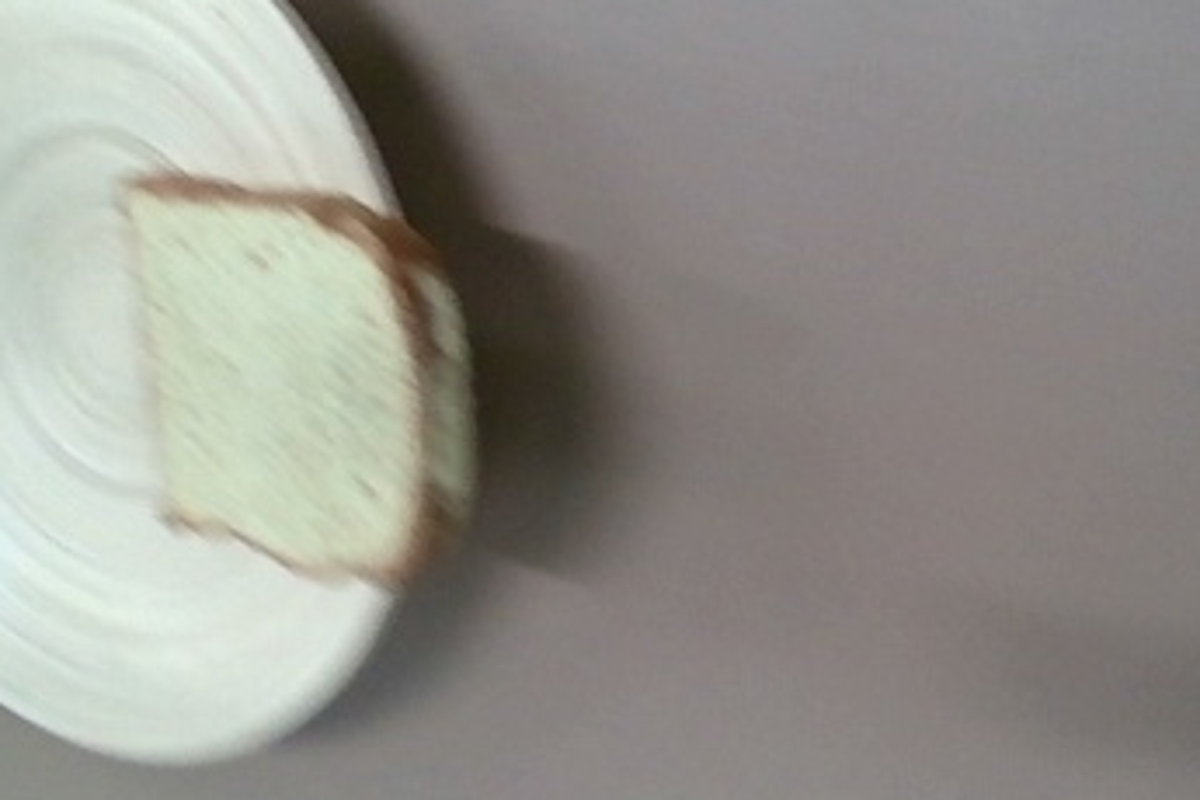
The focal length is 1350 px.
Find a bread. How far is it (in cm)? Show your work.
Pixel: (304, 325)
Endpoints: (285, 191), (335, 574)
Size in the image = sqrt((335 - 285)^2 + (574 - 191)^2) = 386 px
True size ≈ 10.8 cm
Depth = focal length * true size / size in the image = 1350 * 10.8 / 386 = 37.8 cm
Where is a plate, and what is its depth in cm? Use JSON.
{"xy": [5, 36], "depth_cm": 42.0}
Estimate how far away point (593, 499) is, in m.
0.39
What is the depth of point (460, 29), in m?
0.38
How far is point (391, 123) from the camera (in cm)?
39.4
